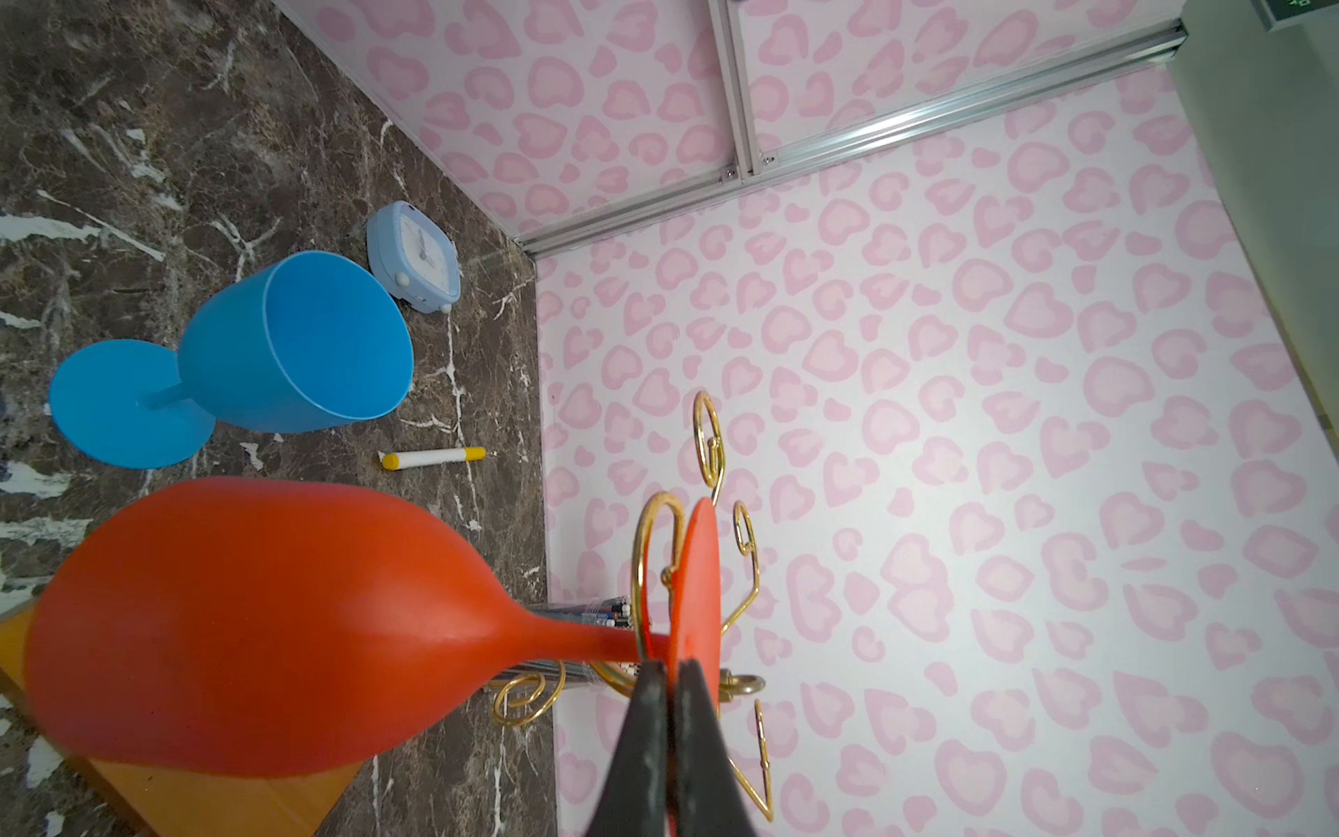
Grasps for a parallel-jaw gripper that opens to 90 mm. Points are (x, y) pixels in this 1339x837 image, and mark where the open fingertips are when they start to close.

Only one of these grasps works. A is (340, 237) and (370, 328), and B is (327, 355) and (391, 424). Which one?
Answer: B

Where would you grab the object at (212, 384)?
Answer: [[206, 266], [317, 446]]

